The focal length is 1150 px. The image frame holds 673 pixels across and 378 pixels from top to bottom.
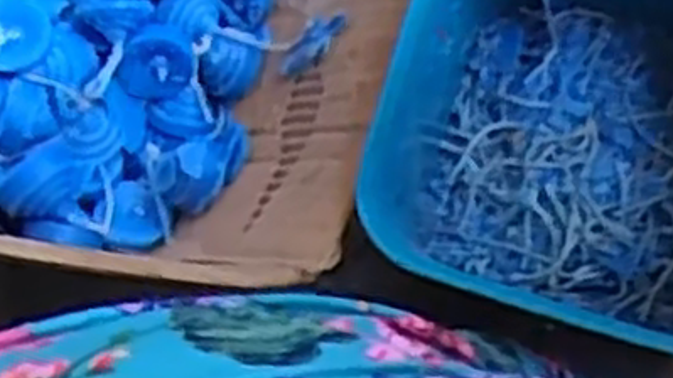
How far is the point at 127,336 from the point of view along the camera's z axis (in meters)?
0.346

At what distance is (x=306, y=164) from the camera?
52.1 cm

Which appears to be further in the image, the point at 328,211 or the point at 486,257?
the point at 486,257

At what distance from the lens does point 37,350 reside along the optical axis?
1.125 ft

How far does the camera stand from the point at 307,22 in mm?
561

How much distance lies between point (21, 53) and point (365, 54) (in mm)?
157

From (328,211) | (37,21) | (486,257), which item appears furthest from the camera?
(486,257)

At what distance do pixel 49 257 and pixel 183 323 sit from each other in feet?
0.255

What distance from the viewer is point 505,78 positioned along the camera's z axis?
0.629 metres

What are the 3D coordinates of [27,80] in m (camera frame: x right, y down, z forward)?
(-0.140, -0.051, 0.548)

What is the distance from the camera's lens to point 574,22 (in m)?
0.615

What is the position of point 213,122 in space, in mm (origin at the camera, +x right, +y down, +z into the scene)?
(-60, -33, 575)

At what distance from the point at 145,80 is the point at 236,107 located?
47mm

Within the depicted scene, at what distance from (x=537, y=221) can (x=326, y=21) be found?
159 millimetres

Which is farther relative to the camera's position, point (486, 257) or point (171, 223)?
point (486, 257)

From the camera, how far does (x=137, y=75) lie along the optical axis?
0.565m

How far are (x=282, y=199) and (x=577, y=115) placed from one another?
0.178 m

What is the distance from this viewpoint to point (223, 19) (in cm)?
58.4

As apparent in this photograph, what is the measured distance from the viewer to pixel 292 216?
50.5cm

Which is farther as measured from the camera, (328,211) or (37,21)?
(37,21)

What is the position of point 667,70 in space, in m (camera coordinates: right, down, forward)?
(0.178, -0.064, 0.606)

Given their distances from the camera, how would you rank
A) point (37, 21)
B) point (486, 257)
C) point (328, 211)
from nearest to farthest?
1. point (328, 211)
2. point (37, 21)
3. point (486, 257)

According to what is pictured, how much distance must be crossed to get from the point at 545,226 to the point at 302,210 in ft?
0.526
